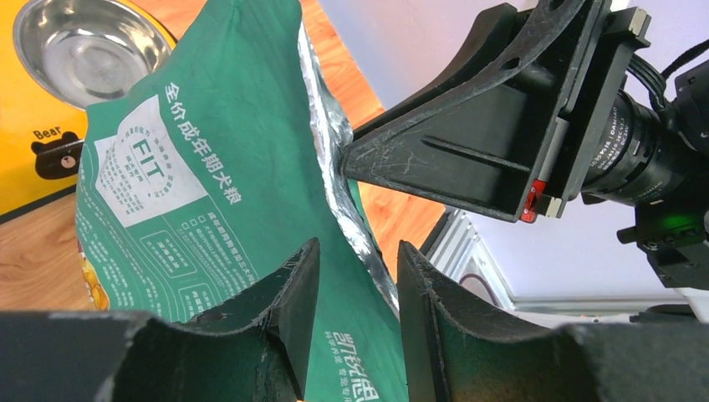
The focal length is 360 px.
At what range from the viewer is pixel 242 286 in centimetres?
19.6

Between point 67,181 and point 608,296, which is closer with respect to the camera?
point 67,181

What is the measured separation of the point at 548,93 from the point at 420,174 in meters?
0.063

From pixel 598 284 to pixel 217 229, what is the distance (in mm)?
814

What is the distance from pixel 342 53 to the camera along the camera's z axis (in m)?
0.684

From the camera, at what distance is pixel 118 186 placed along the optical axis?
199 millimetres

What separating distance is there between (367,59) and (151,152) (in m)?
0.617

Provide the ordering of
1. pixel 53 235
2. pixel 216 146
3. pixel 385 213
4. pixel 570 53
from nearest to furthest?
1. pixel 570 53
2. pixel 216 146
3. pixel 53 235
4. pixel 385 213

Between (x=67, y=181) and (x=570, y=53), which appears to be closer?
(x=570, y=53)

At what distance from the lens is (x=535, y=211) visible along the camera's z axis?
0.160 metres

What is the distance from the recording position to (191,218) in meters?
0.191

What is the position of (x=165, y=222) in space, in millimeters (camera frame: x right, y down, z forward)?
(-108, 10, 198)

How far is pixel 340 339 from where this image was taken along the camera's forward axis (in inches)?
7.01

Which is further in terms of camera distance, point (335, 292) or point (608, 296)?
point (608, 296)

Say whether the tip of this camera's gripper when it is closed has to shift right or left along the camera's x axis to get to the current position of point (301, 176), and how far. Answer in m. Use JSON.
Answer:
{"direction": "left", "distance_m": 0.024}

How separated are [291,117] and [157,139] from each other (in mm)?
76

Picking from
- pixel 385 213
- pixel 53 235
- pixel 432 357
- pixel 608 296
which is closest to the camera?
pixel 432 357

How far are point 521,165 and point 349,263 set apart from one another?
0.085 m

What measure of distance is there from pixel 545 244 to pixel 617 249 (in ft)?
0.416

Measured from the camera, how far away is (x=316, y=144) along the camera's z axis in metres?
0.142

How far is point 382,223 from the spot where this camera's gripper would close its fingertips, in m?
0.508

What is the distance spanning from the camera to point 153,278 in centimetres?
22.7

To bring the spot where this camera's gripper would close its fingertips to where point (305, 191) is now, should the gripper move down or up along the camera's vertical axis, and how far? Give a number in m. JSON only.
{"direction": "up", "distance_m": 0.023}

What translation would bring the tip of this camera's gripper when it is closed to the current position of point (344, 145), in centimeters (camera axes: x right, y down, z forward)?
(-0.5, -4.2, 0.3)

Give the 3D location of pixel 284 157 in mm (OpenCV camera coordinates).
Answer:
(-33, -21, 158)

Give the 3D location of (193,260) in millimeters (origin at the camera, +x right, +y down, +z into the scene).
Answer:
(-95, 32, 205)

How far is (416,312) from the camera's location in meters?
0.094
